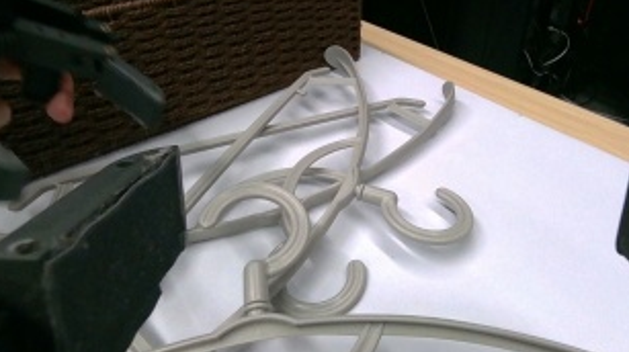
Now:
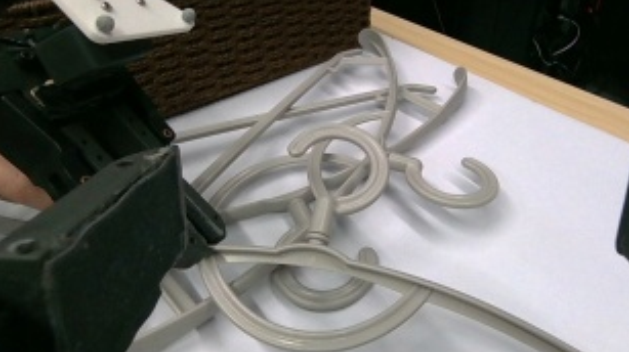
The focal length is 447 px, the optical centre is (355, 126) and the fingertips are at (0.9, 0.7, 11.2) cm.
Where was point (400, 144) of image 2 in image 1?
[386, 160]
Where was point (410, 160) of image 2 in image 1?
[385, 193]
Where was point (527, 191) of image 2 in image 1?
[512, 204]
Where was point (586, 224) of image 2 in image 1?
[572, 236]
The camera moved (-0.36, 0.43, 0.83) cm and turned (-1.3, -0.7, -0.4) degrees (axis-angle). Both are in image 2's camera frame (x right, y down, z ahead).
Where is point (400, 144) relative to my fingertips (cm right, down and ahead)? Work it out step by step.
Match in image 1: (386, 160)
Lens distortion: small
With the camera's turn undone = (386, 160) rotated by (1.3, 0.7, 0.4) degrees = (391, 150)
Parallax in x = 391 - 400 = -9 px, too small to triangulate
Depth by eye ≈ 36.3 cm
Right of the camera = (x - centre x) * depth / focal length = (400 - 355) * 36.3 / 447 = 3.7 cm
Down from the camera = (y - centre y) * depth / focal length = (144 - 126) * 36.3 / 447 = 1.5 cm
From the fingertips = (right, down, depth) - fingertips = (3.7, 1.5, 36.3) - (0.9, 0.7, 11.2) = (2.8, 0.8, 25.1) cm
Between the fingers? no
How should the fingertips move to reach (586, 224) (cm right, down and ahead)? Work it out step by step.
Match in image 1: (572, 236)
Lens distortion: small
With the camera's turn undone = (572, 236) rotated by (1.3, 0.7, 0.4) degrees = (577, 227)
Parallax in x = 577 - 586 = -9 px, too small to triangulate
Depth by eye ≈ 30.3 cm
Right of the camera ≈ 15.8 cm
Down from the camera ≈ 6.7 cm
From the fingertips = (right, down, depth) - fingertips = (15.8, 6.7, 30.3) - (0.9, 0.7, 11.2) = (14.9, 6.0, 19.1) cm
Between the fingers? no
